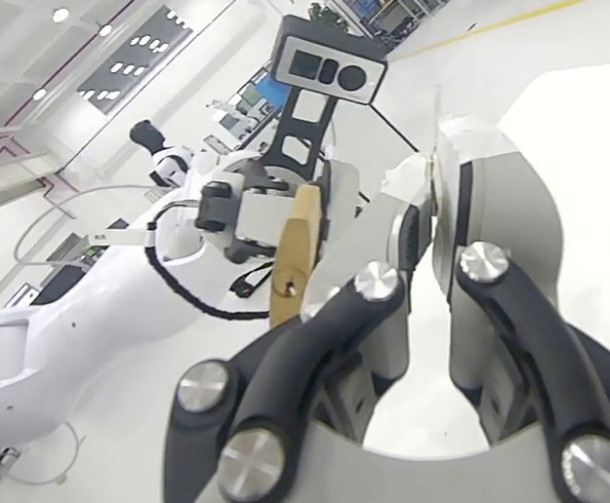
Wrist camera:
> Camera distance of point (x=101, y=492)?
372.0 centimeters
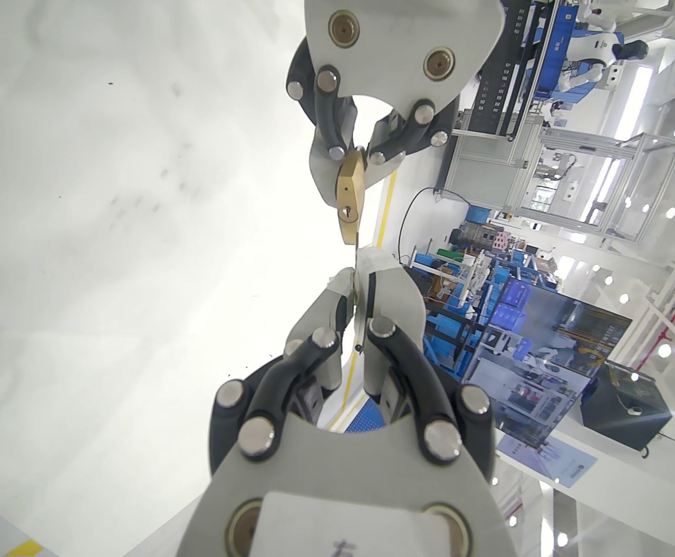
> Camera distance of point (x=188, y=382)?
29.8 centimeters
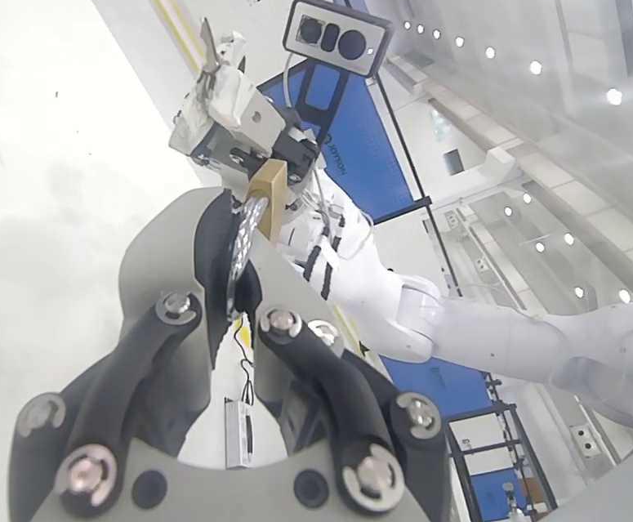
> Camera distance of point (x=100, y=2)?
192.3 centimeters
